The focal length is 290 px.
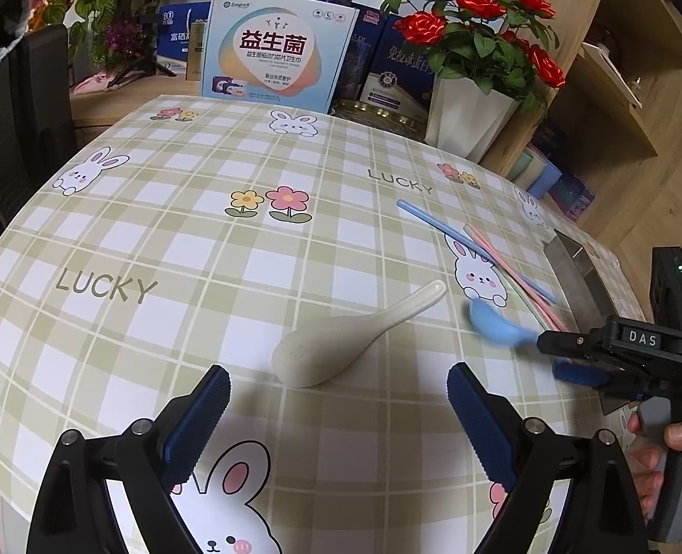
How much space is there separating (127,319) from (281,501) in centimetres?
14.6

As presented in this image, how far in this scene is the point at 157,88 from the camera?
48.2cm

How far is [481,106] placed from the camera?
0.40 metres

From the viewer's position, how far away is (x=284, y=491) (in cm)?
12.1

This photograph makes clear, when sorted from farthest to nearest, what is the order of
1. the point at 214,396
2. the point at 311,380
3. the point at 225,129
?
the point at 225,129, the point at 311,380, the point at 214,396

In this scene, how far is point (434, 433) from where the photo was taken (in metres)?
0.16

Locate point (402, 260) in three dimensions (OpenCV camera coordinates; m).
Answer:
(0.055, -0.015, 0.258)

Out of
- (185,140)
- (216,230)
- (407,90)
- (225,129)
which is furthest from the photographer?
(407,90)

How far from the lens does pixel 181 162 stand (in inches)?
10.48

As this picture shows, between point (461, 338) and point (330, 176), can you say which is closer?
point (461, 338)

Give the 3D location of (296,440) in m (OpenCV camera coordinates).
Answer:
(-0.024, 0.090, 0.142)

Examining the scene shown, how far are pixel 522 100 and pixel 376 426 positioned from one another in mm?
527

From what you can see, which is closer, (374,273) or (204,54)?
(374,273)

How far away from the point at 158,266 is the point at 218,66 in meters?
0.47

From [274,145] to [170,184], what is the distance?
144mm

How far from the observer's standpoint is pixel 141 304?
0.16 meters

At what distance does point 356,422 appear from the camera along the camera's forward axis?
0.16m

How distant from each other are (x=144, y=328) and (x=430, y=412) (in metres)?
0.20

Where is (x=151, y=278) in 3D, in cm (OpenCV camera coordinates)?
(-13.4, 0.0, 17.5)

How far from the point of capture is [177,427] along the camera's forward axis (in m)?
0.07

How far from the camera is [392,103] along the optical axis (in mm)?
642

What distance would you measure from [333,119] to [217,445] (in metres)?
0.48

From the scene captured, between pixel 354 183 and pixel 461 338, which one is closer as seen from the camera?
pixel 461 338
